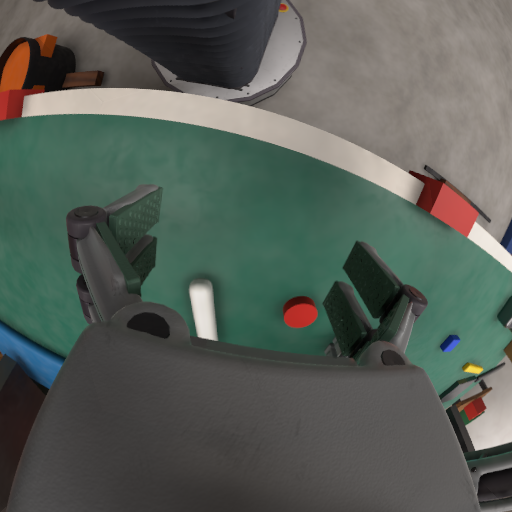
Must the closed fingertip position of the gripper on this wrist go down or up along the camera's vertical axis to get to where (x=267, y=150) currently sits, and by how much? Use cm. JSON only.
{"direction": "up", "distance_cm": 10.1}

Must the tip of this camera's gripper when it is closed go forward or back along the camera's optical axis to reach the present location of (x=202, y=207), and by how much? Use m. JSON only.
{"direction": "forward", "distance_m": 0.104}

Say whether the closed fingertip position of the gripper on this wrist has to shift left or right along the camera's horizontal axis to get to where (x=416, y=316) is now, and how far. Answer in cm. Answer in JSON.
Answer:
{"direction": "right", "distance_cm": 7.3}

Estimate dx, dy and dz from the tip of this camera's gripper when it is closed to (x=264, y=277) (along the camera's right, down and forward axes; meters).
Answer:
(0.012, 0.028, 0.151)

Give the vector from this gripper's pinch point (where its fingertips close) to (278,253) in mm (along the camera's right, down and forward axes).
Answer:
(28, -1, 134)

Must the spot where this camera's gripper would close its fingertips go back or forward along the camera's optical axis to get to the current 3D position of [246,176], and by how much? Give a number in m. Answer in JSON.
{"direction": "forward", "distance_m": 0.089}

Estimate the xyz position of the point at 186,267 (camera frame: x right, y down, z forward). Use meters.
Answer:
(-0.085, 0.014, 0.271)

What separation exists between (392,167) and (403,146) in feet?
3.704

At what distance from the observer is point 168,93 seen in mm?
170

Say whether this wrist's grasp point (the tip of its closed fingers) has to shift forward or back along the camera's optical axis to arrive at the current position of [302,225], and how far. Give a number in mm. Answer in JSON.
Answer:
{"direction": "forward", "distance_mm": 117}

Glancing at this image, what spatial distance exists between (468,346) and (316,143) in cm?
75.0

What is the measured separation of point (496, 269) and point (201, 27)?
0.702 m

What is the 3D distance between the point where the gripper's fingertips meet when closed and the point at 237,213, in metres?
0.118

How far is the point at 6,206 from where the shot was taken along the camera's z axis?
20.6 centimetres

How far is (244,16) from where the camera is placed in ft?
0.686

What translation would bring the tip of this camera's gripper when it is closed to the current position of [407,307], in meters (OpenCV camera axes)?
(0.061, 0.022, -0.055)

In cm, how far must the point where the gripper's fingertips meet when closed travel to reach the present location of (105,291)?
9.0

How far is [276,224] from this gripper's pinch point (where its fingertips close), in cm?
12.2

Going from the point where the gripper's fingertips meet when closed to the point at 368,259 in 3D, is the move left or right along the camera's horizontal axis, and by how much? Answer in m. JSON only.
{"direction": "right", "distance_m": 0.061}

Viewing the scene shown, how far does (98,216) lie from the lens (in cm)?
6.4
